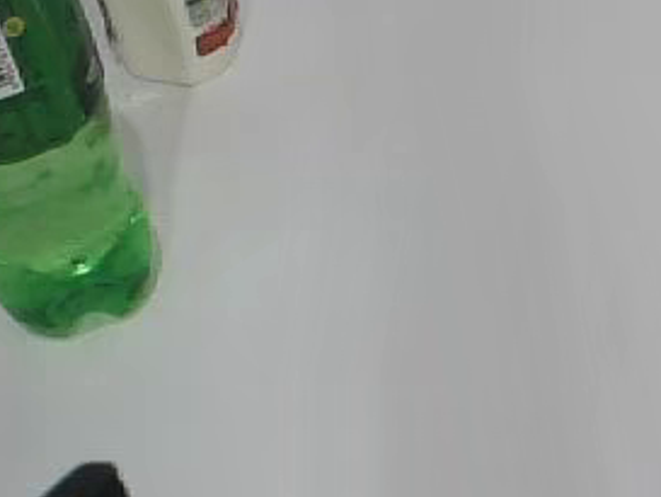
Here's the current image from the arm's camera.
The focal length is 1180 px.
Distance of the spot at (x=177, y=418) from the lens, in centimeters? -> Depth: 39.0 centimeters.
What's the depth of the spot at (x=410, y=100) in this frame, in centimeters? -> Roughly 47.7 centimeters.
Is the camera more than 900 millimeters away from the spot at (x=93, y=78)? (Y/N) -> N
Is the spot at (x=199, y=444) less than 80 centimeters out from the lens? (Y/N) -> Y
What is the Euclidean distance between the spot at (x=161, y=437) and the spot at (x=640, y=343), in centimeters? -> Roughly 16.2 centimeters.
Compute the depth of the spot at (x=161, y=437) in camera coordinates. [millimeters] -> Roughly 386 millimeters from the viewpoint.
